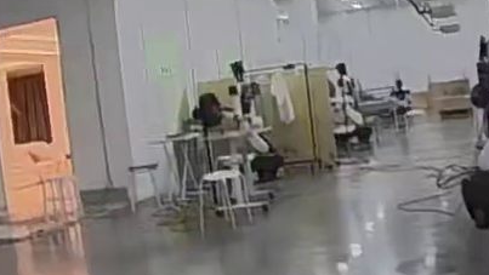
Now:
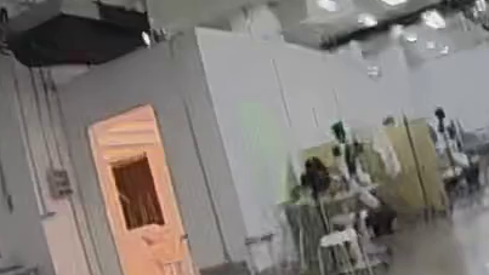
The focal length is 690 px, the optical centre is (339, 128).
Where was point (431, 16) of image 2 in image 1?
out of view
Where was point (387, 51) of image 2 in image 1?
out of view
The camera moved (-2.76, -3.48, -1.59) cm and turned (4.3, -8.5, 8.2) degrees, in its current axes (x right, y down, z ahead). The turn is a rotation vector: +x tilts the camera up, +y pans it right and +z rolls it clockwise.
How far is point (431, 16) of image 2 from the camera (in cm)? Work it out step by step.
Same point in image 1: out of view, so can't triangulate
Estimated depth ≈ 852.1 cm
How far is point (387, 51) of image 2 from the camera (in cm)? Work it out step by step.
Same point in image 1: out of view, so can't triangulate
Estimated depth ≈ 857.2 cm
